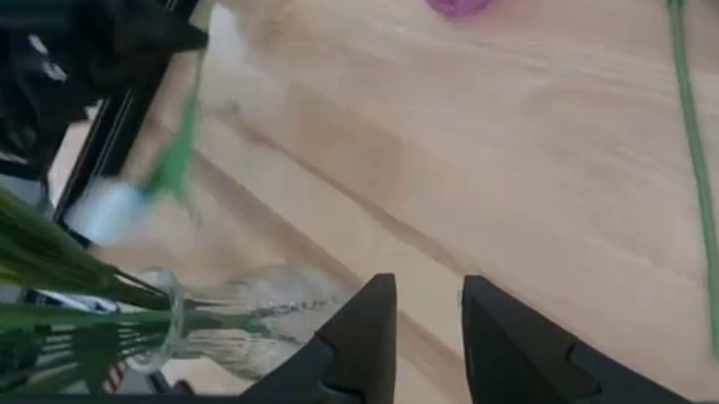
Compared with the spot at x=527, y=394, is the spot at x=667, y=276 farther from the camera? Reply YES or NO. YES.
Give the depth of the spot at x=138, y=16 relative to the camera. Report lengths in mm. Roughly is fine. ~367 mm.
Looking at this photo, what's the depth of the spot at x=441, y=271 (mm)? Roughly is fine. ~297 mm.
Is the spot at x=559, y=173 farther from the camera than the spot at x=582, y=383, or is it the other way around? The spot at x=559, y=173.
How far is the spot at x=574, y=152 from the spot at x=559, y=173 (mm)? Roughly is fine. ~14 mm.
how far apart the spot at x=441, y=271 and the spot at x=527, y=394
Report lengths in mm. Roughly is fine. ~230 mm.
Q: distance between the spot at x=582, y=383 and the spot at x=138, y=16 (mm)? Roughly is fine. ~394 mm.
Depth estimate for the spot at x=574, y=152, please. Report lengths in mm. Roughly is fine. ~261 mm.
